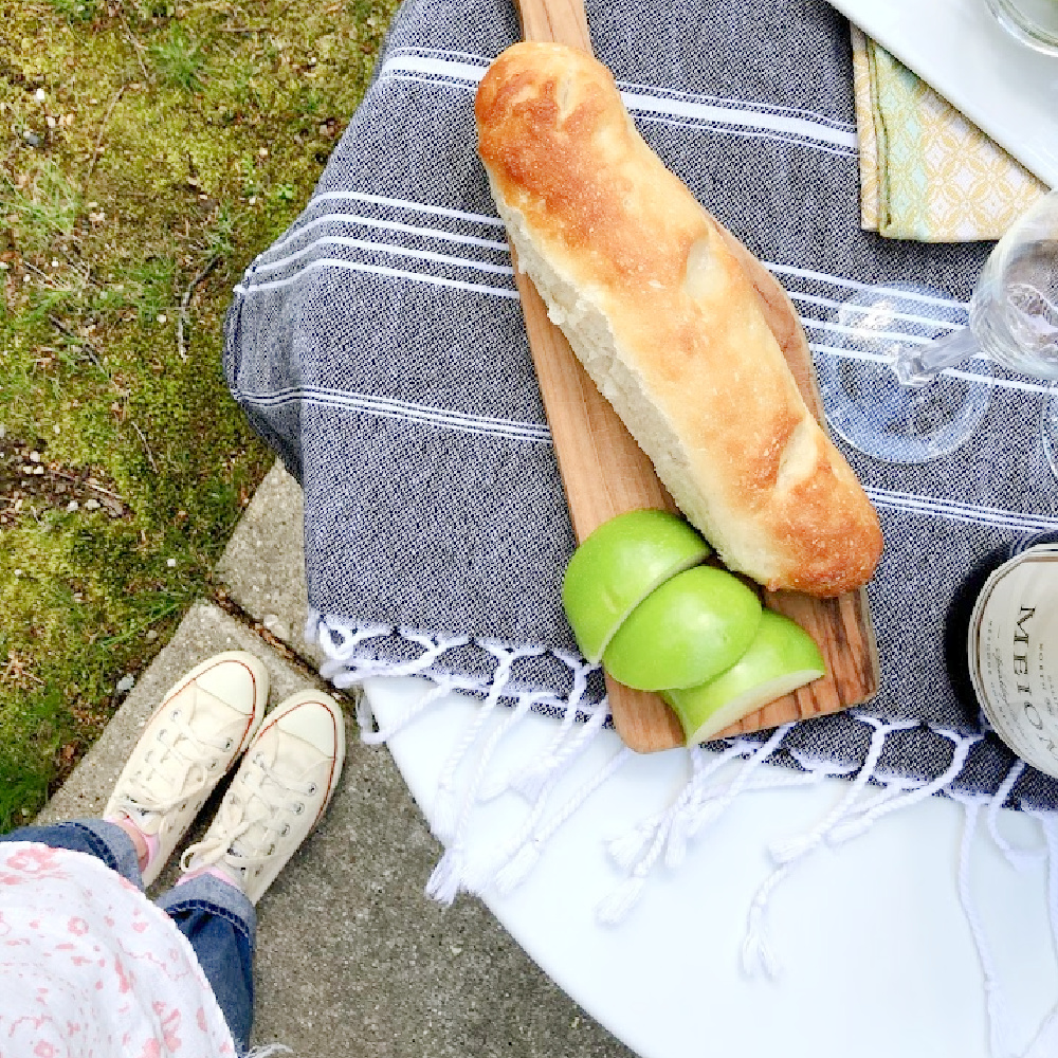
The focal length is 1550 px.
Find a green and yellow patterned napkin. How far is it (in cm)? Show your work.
Pixel: (928, 159)
Endpoints: (852, 28), (996, 237)
Size in pixels = √((996 − 852)² + (237 − 28)²) = 254 px
Real size ≈ 14.9 cm
Depth = focal length × real size / size in pixels = 1550 × 14.9 / 254 = 90.9 cm
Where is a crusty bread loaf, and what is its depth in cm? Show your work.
Pixel: (666, 326)
Endpoints: (500, 55), (835, 593)
Size in pixels = √((835 − 500)² + (593 − 55)²) = 634 px
Real size ≈ 34.2 cm
Depth = focal length × real size / size in pixels = 1550 × 34.2 / 634 = 83.6 cm
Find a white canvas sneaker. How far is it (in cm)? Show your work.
Pixel: (190, 748)
Endpoints: (144, 883), (248, 655)
Size in pixels = √((248 − 144)² + (883 − 655)²) = 251 px
Real size ≈ 19.9 cm
Depth = focal length × real size / size in pixels = 1550 × 19.9 / 251 = 122.9 cm
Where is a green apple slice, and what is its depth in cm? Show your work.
Pixel: (749, 679)
Endpoints: (681, 724), (810, 637)
Size in pixels = √((810 − 681)² + (724 − 637)²) = 156 px
Real size ≈ 8.6 cm
Depth = focal length × real size / size in pixels = 1550 × 8.6 / 156 = 85.4 cm
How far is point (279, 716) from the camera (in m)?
1.240
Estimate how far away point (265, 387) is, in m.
0.945
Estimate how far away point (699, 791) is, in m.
0.882
